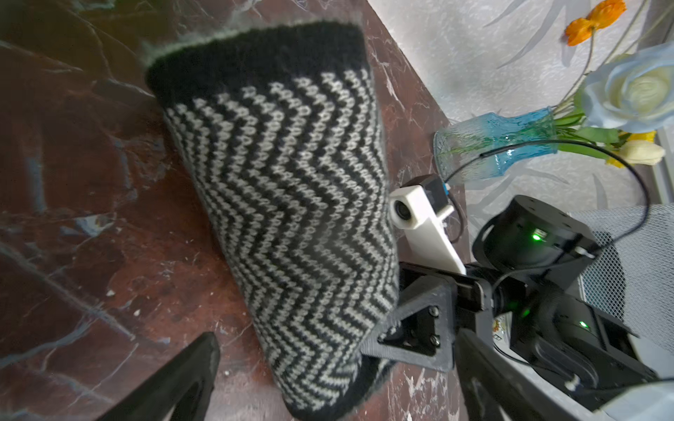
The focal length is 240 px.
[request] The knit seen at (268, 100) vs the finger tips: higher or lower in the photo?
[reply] higher
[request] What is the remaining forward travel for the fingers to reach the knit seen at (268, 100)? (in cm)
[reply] 3 centimetres
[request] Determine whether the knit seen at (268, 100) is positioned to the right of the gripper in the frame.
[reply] no
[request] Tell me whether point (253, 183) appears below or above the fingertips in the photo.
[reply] above
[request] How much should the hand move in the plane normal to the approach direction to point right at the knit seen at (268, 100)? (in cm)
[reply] 3 centimetres left, then 8 centimetres up
